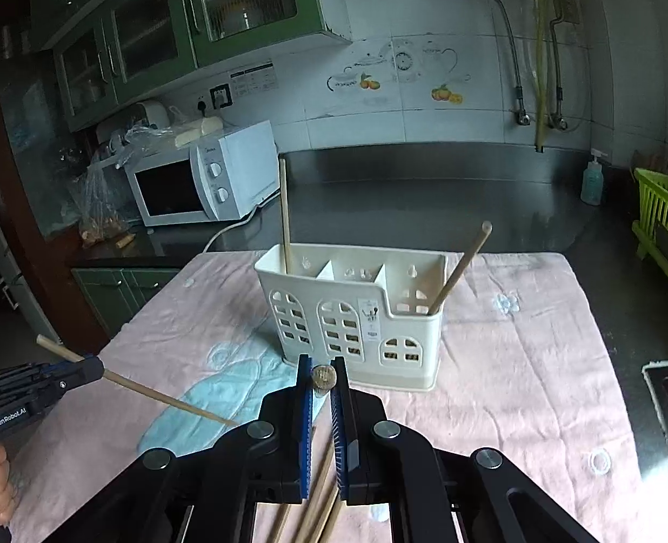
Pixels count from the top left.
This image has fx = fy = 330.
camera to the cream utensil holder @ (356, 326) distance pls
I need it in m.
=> ~0.326 meters
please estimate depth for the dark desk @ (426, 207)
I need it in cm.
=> ~83.2 centimeters
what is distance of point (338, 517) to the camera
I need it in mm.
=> ~239 millimeters
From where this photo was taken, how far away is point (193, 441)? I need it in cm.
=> ~32.5 centimeters
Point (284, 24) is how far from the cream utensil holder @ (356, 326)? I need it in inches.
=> ~28.5 inches
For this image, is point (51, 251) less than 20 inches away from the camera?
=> no
